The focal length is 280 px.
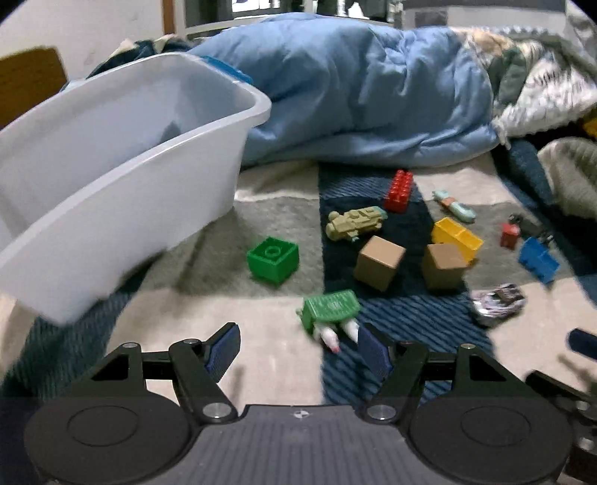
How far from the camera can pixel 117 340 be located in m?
0.178

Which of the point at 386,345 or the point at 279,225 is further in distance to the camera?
the point at 279,225

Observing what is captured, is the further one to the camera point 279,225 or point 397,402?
point 279,225

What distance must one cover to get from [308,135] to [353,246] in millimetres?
154

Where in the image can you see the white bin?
[123, 160]

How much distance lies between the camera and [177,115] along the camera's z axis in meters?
0.290

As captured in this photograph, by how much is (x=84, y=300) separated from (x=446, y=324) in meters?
0.303

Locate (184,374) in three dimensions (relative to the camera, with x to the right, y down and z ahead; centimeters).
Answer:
(-3.5, 3.3, 7.6)

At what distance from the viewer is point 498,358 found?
16.0cm

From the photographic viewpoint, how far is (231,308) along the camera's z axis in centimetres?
20.6

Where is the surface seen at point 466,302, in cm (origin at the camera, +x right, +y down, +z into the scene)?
(14.1, 3.1, 20.3)

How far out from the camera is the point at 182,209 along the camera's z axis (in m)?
0.224

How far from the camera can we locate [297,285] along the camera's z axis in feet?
0.729

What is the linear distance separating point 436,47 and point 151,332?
515 millimetres

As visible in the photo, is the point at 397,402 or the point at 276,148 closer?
the point at 397,402

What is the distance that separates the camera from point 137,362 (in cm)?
7.7

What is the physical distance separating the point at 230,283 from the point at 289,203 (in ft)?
0.424

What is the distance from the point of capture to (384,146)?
1.110 feet
